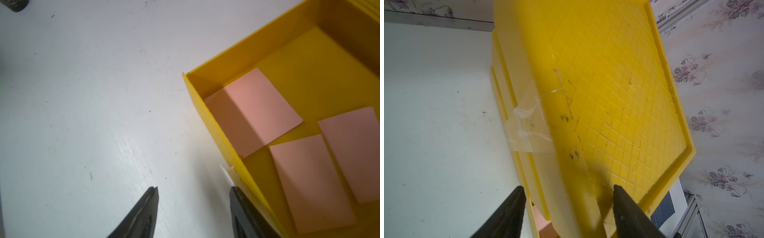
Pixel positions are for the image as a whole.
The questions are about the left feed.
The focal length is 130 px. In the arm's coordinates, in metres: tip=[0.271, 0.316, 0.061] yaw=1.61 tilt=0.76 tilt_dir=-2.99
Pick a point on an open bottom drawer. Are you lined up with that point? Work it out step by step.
Open bottom drawer: pixel (304, 65)
Where the gripper would land, going straight down: (196, 183)
Gap right in the picture ≈ 0.132 m
Gap up in the picture ≈ 0.124 m
Picture right, in the arm's axes = (cos(yaw), sin(yaw)) = (cos(1.61), sin(1.61)) = (-0.039, 0.999)
Picture up, in the arm's axes = (-sin(yaw), cos(yaw)) = (-0.999, -0.039)
Move = gap right · picture right + gap up · picture up = 0.132 · (-0.039, 0.999) + 0.124 · (-0.999, -0.039) = (-0.129, 0.127) m
New position = tip + move = (0.271, 0.316) + (-0.129, 0.127) = (0.142, 0.443) m
Distance to move = √((-0.129)² + 0.127²) = 0.181 m
Lined up (within 0.02 m)? 0.181 ≥ 0.02, so no
